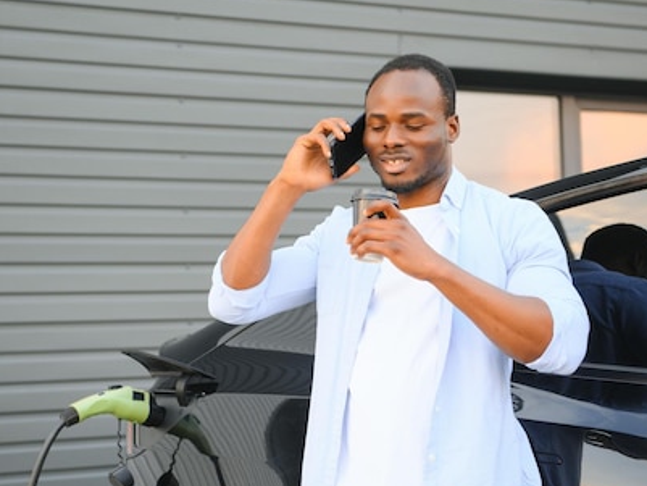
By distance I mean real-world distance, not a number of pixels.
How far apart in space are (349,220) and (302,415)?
0.52 metres

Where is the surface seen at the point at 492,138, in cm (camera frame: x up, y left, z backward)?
(55, -89, -571)

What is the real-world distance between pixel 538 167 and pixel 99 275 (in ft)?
8.32

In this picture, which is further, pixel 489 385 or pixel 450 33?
pixel 450 33

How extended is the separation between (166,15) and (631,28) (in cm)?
255

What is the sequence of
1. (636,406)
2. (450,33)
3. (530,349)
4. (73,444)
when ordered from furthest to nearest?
(450,33), (73,444), (636,406), (530,349)

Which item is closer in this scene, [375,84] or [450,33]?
[375,84]

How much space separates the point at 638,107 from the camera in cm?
611

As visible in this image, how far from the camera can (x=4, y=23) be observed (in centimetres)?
442

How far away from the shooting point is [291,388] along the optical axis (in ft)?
7.96

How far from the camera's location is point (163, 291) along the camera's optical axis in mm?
4666

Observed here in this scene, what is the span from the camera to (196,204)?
4.75 meters

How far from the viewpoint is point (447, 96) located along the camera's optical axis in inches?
77.4

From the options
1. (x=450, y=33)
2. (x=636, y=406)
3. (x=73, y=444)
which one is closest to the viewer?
(x=636, y=406)

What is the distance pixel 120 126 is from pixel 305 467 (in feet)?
9.70

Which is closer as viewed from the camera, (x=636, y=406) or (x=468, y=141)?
(x=636, y=406)

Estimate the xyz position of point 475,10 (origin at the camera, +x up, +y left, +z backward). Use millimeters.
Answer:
(1153, -751, -5412)

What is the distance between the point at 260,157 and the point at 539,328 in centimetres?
331

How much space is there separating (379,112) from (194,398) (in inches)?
39.1

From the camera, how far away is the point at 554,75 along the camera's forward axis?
18.4 ft

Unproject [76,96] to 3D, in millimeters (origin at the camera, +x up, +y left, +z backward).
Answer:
(625, 1051, -4541)

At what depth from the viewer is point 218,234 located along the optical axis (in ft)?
15.7

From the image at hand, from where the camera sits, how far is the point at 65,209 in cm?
449
